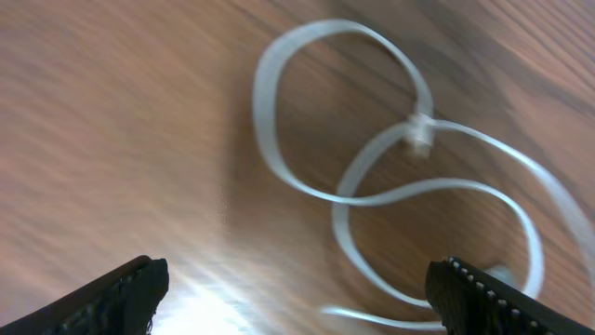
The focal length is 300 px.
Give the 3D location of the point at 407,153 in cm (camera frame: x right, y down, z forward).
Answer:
(6.4, -0.9, 17.9)

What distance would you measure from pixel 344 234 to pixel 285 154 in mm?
56

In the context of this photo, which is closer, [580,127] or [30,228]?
[30,228]

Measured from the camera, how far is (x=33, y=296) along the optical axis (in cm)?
15.5

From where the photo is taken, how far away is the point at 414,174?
178mm

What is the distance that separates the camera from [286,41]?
179 mm

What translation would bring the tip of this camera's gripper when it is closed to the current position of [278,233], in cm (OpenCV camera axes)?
(-1.1, 0.3, 7.4)

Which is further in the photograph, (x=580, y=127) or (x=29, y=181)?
(x=580, y=127)

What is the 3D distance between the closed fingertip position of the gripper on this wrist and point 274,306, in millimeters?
83

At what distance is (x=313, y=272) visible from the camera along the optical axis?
0.553 feet

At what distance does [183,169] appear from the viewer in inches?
6.58

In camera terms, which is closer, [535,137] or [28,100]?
[28,100]

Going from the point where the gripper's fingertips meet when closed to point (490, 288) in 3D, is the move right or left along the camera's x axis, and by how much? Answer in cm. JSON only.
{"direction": "right", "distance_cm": 4.8}

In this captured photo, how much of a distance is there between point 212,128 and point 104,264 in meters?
0.092

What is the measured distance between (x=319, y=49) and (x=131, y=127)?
0.381 ft

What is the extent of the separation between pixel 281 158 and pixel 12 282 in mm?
153

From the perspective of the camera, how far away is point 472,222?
17.9 centimetres

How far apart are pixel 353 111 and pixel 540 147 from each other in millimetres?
121

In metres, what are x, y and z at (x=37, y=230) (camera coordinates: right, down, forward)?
(-0.138, 0.033, 0.157)

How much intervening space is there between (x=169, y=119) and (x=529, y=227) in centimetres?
22.3

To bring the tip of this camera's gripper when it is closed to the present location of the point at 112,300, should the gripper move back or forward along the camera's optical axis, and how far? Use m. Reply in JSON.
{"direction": "back", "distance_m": 0.021}

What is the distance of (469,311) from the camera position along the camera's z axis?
8.3 cm

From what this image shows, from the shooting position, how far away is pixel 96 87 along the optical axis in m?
0.167

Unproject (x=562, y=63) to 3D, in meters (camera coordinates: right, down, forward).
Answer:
(0.170, -0.067, 0.193)

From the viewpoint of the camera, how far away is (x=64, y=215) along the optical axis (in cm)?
15.9
